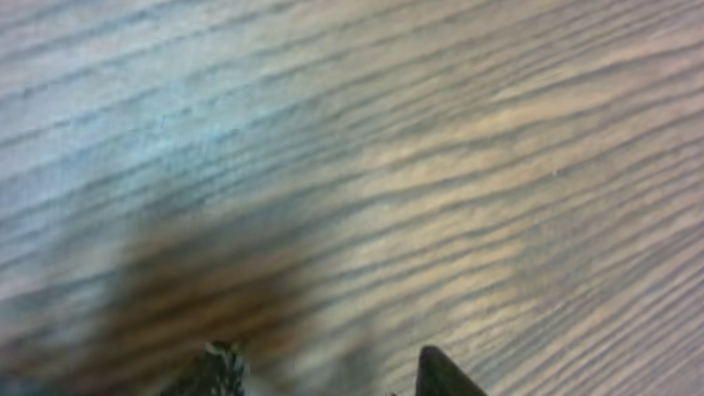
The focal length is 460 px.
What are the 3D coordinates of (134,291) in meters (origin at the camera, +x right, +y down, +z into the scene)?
(-0.054, 0.023, 0.110)

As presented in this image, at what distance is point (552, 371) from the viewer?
0.490 feet

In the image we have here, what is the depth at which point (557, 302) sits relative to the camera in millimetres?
151

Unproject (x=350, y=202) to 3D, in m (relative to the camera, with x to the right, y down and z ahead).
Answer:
(-0.001, 0.001, 0.130)

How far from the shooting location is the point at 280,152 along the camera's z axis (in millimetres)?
124

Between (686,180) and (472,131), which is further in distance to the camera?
(686,180)

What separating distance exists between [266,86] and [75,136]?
1.93 inches

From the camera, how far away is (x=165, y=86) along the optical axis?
0.377 ft

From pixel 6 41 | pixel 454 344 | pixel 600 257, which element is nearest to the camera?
pixel 6 41

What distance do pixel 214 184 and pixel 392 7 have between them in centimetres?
7.5

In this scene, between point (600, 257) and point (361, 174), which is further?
point (600, 257)

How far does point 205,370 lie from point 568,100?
14.3cm

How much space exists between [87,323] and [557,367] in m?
0.139

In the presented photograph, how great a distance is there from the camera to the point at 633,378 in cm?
16.0

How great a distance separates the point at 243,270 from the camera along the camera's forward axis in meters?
0.119

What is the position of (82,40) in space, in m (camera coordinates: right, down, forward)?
(-0.066, -0.039, 0.109)

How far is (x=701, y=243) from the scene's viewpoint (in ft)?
0.576

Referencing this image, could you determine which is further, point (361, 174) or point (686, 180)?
point (686, 180)

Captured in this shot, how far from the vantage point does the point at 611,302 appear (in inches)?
6.27

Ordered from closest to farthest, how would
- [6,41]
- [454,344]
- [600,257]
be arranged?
[6,41] < [454,344] < [600,257]

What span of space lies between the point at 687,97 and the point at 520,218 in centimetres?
9.2

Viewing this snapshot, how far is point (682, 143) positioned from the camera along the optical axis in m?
0.176
